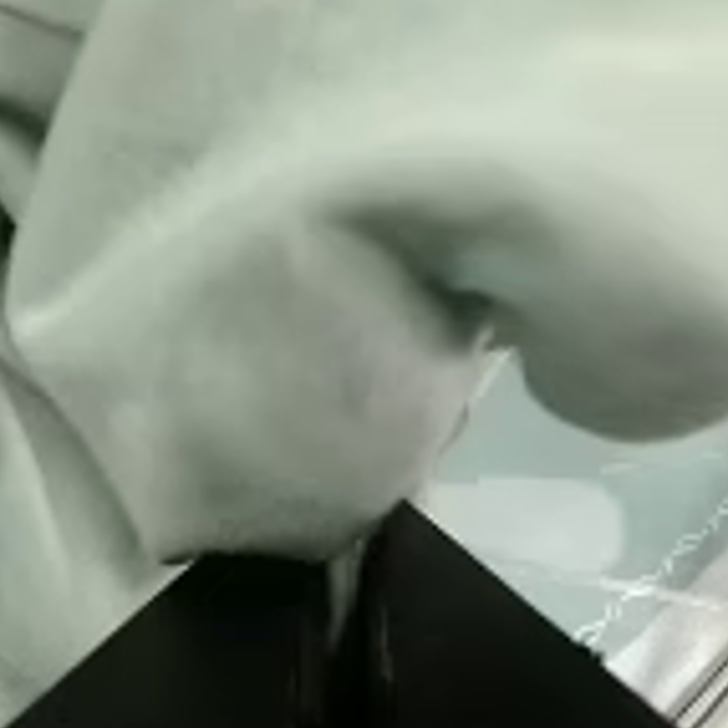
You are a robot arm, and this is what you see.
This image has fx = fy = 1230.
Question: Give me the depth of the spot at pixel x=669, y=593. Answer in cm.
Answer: About 42.0 cm from the camera.

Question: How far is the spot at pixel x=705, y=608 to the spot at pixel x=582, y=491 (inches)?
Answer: It comes to 5.0 in.

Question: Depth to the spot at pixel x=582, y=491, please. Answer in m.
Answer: It's about 0.351 m away.

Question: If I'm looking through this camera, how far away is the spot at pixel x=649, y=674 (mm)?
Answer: Roughly 423 mm from the viewpoint.

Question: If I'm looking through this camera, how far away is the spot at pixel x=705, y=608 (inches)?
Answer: Looks like 17.7 in.

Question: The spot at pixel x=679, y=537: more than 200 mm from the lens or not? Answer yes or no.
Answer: yes

